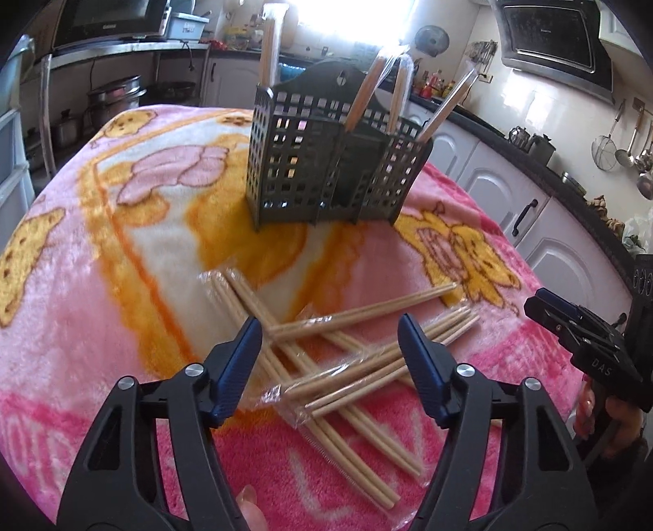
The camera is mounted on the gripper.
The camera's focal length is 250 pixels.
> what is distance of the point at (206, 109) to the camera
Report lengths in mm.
roughly 479 mm
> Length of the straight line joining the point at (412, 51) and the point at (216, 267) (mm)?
roughly 2208 mm
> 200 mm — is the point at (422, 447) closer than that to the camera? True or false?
true
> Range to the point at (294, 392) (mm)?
roughly 122 mm
